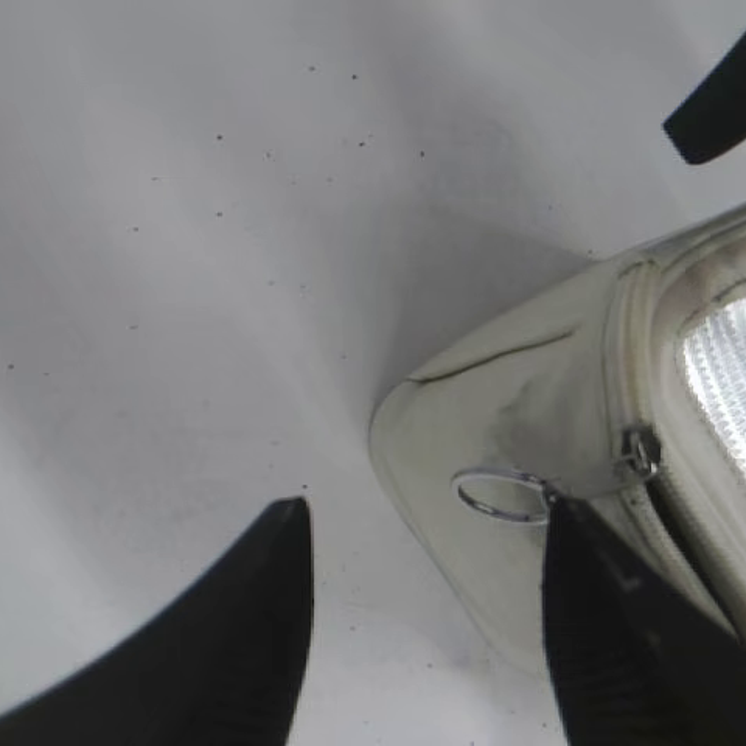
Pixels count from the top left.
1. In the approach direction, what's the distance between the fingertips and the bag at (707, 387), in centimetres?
6.7 cm.
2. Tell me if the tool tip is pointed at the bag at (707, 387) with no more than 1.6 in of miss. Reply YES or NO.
NO
